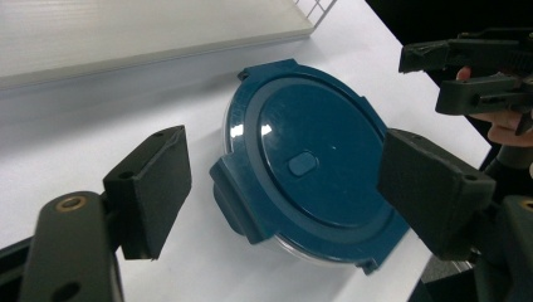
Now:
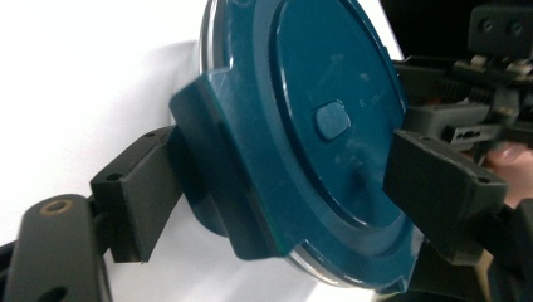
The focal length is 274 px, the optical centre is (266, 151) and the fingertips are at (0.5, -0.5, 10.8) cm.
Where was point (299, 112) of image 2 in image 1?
[276, 163]
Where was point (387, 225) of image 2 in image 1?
[364, 227]
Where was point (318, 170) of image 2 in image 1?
[291, 195]
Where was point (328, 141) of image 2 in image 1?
[299, 177]
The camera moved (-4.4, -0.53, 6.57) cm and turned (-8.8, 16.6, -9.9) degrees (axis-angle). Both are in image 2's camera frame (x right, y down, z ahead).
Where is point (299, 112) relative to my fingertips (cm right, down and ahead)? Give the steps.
Match in image 1: (276, 163)
Lens distortion: small
Without the rotation = (276, 163) rotated by (8.8, -16.6, 9.9) degrees = (197, 115)
Disparity in x = 197 - 299 = -102 px
Pixels from centre = 197 - 266 = -69 px
Depth = (focal length × move right - pixels from centre × move ahead) / disparity = (274 × (-4.4) - (-69) × 6.57) / (-102) = (-1205.6 - (-453.33)) / (-102) = -752.27 / (-102) = 7.4 cm
Right of the camera = (x - centre x) × depth / focal length = (299 - 266) × 7.4 / 274 = 0.9 cm
Down from the camera = (y - centre y) × depth / focal length = (112 - 151) × 7.4 / 274 = -1.1 cm
From the fingertips = (right, down, depth) - fingertips = (0.9, -1.1, 7.4) - (0.5, -0.5, 10.8) = (0.4, -0.6, -3.4) cm
Is that point where the fingertips would close? maybe
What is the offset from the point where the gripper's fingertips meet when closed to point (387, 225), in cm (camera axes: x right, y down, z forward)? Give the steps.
Match in image 1: (364, 227)
Lens distortion: small
Without the rotation = (364, 227) rotated by (8.8, -16.6, 9.9) degrees = (270, 188)
Disparity in x = 270 - 387 = -117 px
Pixels from centre = 270 - 266 = 4 px
Depth = (focal length × move right - pixels from centre × move ahead) / disparity = (274 × (-4.4) - 4 × 6.57) / (-117) = (-1205.6 - 26.28) / (-117) = -1231.88 / (-117) = 10.5 cm
Right of the camera = (x - centre x) × depth / focal length = (387 - 266) × 10.5 / 274 = 4.6 cm
Down from the camera = (y - centre y) × depth / focal length = (225 - 151) × 10.5 / 274 = 2.8 cm
From the fingertips = (right, down, depth) - fingertips = (4.6, 2.8, 10.5) - (0.5, -0.5, 10.8) = (4.1, 3.3, -0.3) cm
Is that point where the fingertips would close? no
